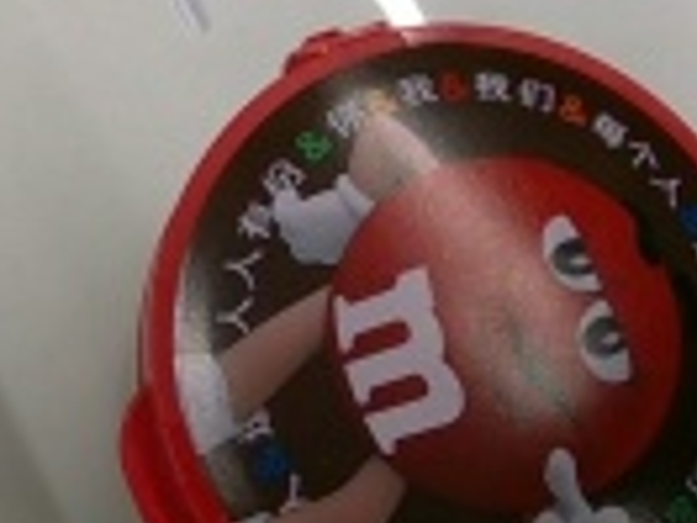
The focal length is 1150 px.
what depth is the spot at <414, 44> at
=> From the lens, the spot at <414, 44> is about 11.5 cm away.
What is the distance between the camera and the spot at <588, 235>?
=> The spot at <588, 235> appears at a camera distance of 11.3 cm.
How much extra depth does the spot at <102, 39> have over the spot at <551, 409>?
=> The depth gap between the spot at <551, 409> and the farther spot at <102, 39> is 7.8 cm.
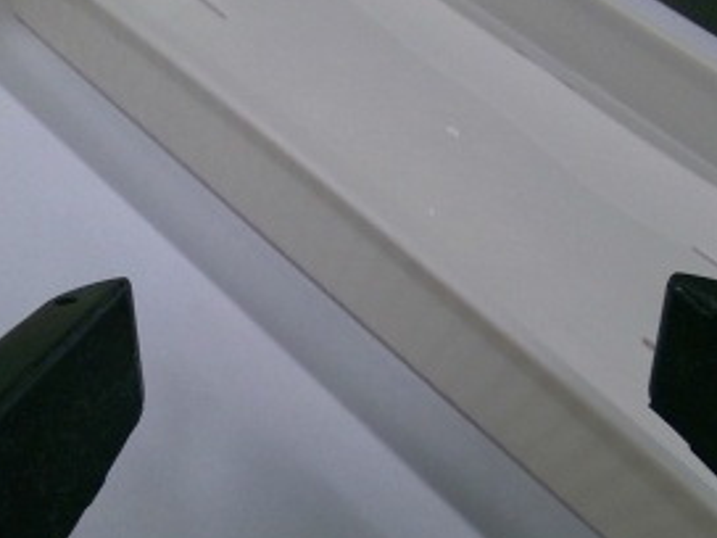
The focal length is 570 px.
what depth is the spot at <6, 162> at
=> From the lens, the spot at <6, 162> is about 16.3 cm away.
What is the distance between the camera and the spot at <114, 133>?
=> The spot at <114, 133> appears at a camera distance of 18.1 cm.
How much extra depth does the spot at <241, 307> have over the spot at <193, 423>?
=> The depth gap between the spot at <193, 423> and the farther spot at <241, 307> is 2.2 cm.
